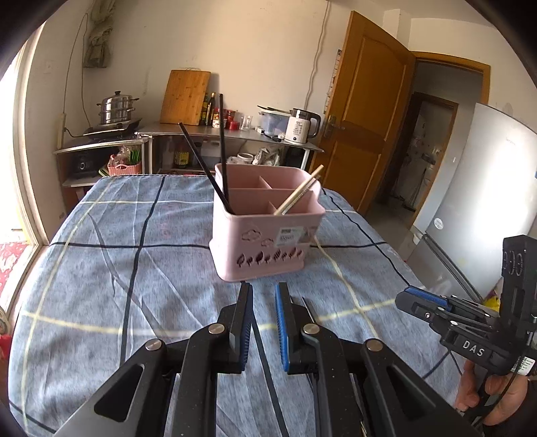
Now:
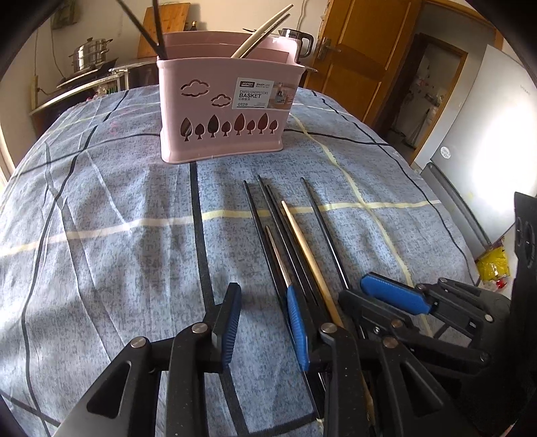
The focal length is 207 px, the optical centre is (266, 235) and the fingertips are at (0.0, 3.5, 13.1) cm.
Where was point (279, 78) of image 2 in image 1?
[307, 224]
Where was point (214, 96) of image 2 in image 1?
[263, 240]
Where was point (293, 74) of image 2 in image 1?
[317, 219]
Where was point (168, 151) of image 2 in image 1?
[224, 272]
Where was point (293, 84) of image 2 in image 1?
[316, 226]
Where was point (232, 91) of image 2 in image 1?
[275, 236]
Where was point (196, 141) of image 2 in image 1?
[246, 267]
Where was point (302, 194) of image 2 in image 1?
[319, 307]
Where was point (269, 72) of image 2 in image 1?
[301, 220]
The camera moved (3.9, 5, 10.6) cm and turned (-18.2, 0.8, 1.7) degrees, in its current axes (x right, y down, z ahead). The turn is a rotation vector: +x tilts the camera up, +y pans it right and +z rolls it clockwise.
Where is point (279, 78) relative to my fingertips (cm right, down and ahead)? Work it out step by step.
In image 1: (307, 224)
Lens distortion: too large to triangulate
Estimated depth ≈ 16.2 cm
Right of the camera ≈ 1.3 cm
Down from the camera ≈ -15.6 cm
From the fingertips = (right, down, depth) − fingertips = (1.3, -15.6, 16.2) − (0.0, 3.5, 13.1) = (1.3, -19.1, 3.1) cm
Between the fingers? no
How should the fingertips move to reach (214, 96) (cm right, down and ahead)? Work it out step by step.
In image 1: (263, 240)
Lens distortion: too large to triangulate
Estimated depth ≈ 15.6 cm
Right of the camera ≈ -4.8 cm
Down from the camera ≈ -12.9 cm
From the fingertips = (right, down, depth) − fingertips = (-4.8, -12.9, 15.6) − (0.0, 3.5, 13.1) = (-4.8, -16.4, 2.5) cm
Between the fingers? no
